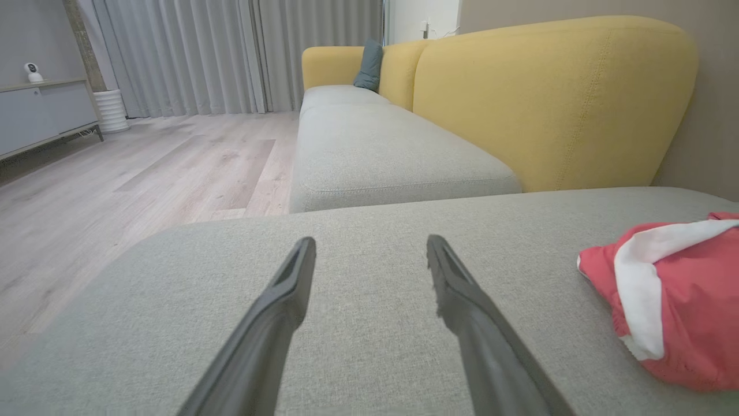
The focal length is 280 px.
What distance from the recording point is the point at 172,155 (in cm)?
194.9

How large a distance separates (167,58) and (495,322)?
4.163 meters

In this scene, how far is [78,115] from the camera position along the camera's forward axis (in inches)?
81.46

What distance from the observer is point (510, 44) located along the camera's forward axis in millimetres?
777

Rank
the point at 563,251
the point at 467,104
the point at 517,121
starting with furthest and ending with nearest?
the point at 467,104, the point at 517,121, the point at 563,251

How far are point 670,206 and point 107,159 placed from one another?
2737 millimetres

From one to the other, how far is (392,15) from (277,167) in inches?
90.71

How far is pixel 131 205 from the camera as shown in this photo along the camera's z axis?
4.176 feet

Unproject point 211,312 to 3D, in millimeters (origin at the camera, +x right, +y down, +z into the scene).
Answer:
(-147, 86, 259)

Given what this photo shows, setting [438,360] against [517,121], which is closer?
[438,360]

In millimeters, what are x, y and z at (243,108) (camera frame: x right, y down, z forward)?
(-1533, -1359, 3403)

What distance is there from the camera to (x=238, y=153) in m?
1.977

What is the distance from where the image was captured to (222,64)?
313.9cm

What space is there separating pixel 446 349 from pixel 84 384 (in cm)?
28.2

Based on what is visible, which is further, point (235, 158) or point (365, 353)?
point (235, 158)

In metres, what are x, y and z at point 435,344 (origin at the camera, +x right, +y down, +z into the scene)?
(0.053, 0.100, 0.226)

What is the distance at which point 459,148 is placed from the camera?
30.83 inches

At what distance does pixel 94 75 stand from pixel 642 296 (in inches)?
147.42

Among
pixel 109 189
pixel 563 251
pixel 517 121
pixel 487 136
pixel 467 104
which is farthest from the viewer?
pixel 109 189

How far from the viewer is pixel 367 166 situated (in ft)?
2.166

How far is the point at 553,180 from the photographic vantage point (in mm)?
661

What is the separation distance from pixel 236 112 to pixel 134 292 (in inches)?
144.95

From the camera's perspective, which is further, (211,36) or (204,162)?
(211,36)
